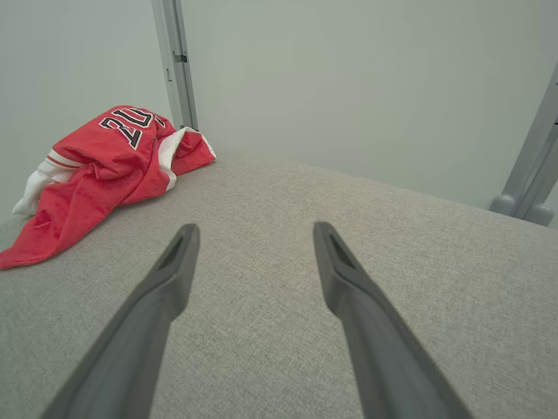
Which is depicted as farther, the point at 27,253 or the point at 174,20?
the point at 174,20

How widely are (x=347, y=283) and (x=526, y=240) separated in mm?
329

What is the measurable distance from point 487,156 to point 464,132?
69 mm

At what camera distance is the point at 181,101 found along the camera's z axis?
1070mm

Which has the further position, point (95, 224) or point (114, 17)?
point (114, 17)

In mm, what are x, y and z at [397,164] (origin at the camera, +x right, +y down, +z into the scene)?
(296, -112, 759)

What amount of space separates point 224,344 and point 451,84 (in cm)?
67.6

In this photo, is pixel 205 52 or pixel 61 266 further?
pixel 205 52

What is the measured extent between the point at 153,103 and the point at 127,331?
95.7 cm

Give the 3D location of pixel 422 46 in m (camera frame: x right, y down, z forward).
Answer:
(0.297, -0.338, 0.620)

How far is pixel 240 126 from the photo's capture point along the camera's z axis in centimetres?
98.6

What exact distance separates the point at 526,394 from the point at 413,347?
18.5 cm

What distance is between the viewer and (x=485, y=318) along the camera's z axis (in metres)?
0.23

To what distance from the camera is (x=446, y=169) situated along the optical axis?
0.70 metres

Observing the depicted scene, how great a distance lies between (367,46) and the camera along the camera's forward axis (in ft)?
2.21

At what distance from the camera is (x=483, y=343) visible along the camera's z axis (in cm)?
20.9

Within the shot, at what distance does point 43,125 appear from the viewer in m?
0.63

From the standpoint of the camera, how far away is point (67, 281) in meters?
0.26

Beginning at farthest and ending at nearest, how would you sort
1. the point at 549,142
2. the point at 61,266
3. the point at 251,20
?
the point at 251,20 > the point at 549,142 > the point at 61,266

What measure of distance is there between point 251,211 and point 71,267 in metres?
0.20

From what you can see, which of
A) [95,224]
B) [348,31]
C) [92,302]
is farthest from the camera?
[348,31]

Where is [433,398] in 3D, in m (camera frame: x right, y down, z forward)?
(0.028, 0.035, 0.055)

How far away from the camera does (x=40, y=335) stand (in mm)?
214
